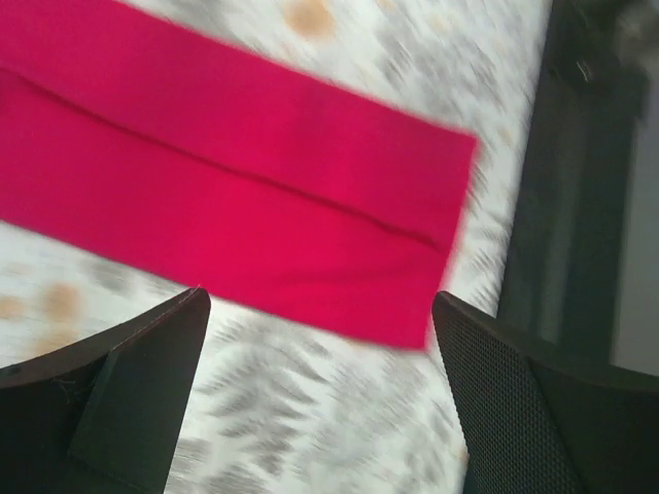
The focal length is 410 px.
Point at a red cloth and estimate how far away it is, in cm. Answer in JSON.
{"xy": [163, 149], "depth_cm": 33.5}
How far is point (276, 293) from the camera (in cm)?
33.2
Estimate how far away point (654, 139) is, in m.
0.421
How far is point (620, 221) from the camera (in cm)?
39.7
